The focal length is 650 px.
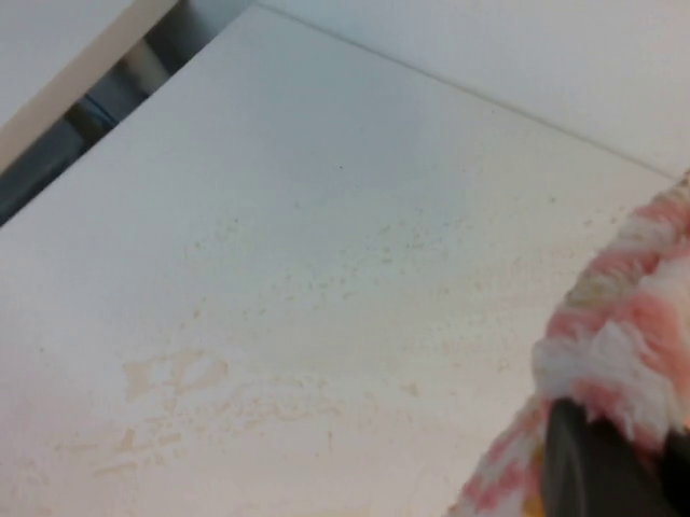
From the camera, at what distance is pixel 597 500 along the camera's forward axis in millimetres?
83

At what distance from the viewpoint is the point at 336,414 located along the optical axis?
1.209ft

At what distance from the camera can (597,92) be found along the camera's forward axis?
15.07 inches

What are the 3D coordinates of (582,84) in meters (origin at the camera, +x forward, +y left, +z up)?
(0.387, -0.145, 0.107)

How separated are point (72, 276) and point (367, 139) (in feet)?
0.755

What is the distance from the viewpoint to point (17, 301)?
46.7 centimetres

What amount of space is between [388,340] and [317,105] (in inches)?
8.20

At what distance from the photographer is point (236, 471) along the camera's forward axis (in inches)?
14.40

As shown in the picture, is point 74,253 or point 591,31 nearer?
point 591,31

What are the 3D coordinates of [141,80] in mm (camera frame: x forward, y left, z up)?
(590, 175, 168)

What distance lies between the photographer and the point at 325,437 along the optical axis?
1.191 feet

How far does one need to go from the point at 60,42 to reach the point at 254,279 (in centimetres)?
28.3

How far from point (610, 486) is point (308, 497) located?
28.4 cm

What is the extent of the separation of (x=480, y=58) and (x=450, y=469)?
265 millimetres

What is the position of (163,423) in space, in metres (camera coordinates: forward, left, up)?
(0.391, 0.103, -0.095)

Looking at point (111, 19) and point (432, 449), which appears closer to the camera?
point (432, 449)

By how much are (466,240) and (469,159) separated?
0.064m

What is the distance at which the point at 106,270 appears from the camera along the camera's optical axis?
0.456 m

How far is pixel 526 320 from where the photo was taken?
1.211 feet

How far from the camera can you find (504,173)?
0.422 metres

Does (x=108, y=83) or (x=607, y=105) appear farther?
(x=108, y=83)
